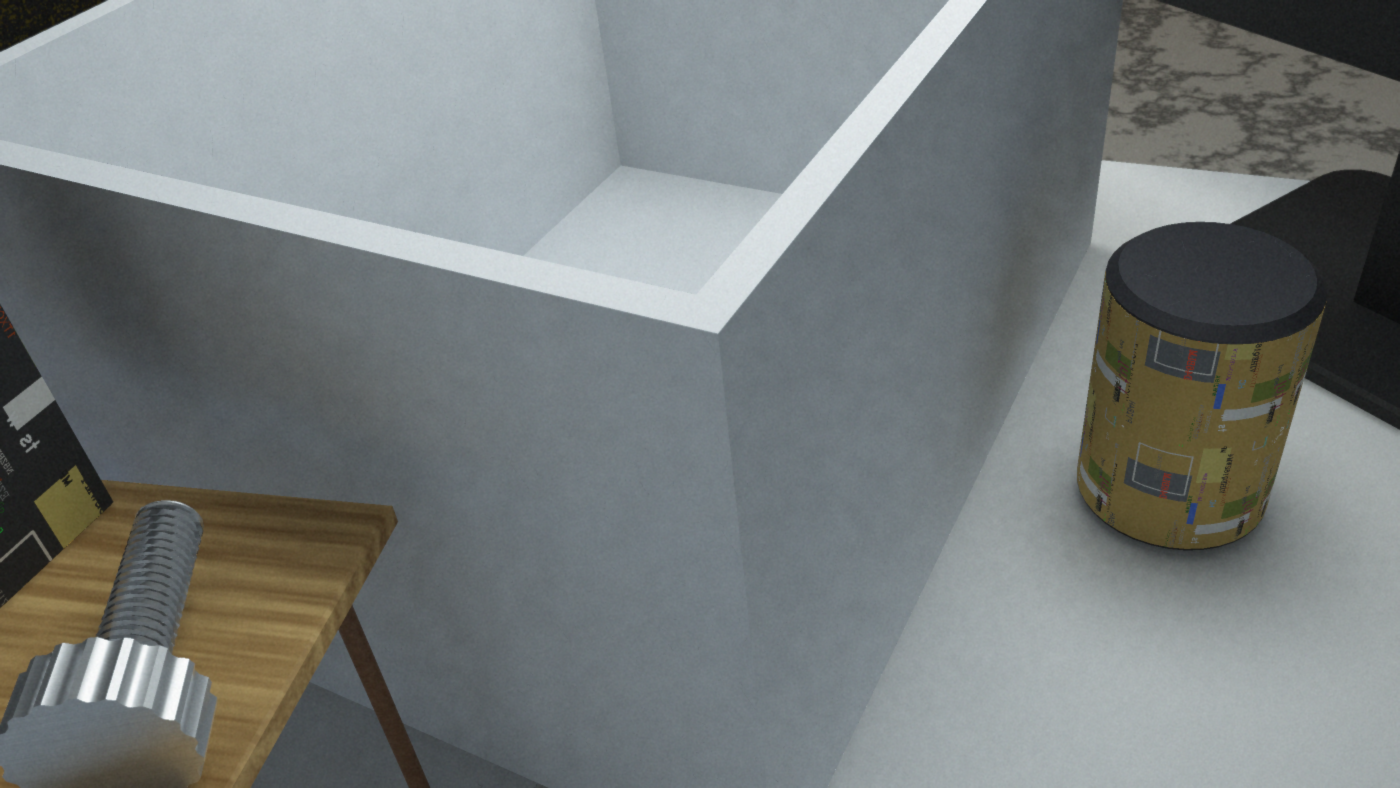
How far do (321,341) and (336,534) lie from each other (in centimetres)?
5.0

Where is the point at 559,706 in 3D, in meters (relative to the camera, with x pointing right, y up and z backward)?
(-0.044, -0.098, -0.372)

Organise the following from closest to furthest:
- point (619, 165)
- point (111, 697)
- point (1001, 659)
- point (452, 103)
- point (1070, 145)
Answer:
point (111, 697), point (1001, 659), point (1070, 145), point (452, 103), point (619, 165)

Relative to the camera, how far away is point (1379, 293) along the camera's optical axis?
550 millimetres

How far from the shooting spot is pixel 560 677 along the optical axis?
0.360 m

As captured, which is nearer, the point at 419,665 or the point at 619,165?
the point at 419,665

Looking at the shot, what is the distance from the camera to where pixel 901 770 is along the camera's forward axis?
406mm

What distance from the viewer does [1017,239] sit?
47.1 cm

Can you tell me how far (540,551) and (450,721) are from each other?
130 millimetres

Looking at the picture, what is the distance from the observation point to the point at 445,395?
11.70 inches

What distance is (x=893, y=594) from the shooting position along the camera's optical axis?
424mm

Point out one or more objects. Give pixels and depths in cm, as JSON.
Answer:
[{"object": "can", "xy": [1195, 381], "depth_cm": 41.4}]

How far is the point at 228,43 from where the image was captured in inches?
18.38

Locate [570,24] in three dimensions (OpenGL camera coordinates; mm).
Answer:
(-73, 207, -667)

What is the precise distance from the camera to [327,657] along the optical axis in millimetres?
436

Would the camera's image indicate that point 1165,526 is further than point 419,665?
Yes

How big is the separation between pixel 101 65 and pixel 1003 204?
0.327m

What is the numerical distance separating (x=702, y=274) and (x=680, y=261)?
1.9 centimetres
